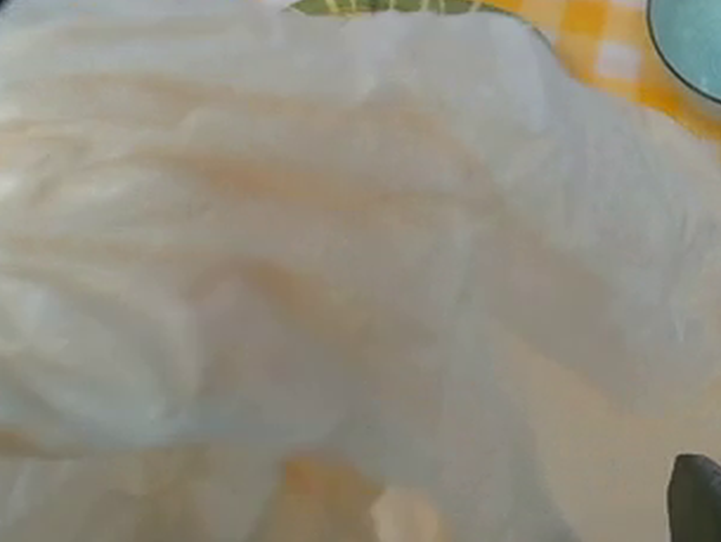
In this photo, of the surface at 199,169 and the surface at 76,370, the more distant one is the surface at 199,169.
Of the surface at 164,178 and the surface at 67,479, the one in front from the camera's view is the surface at 67,479.
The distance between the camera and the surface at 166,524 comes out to 0.110 m.
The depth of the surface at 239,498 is 0.114 m.
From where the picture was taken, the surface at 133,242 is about 0.126 m away.
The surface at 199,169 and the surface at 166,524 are 0.052 m apart.
